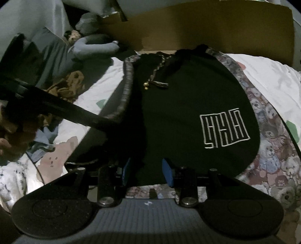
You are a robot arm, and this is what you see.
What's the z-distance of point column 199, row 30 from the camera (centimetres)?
Approximately 40 centimetres
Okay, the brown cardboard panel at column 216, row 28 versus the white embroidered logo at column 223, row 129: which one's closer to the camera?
The white embroidered logo
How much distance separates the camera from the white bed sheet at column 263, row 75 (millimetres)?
Approximately 247 millimetres
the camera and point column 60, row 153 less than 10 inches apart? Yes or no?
No
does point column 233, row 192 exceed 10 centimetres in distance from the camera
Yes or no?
No
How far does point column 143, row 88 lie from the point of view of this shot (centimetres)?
Approximately 38 centimetres
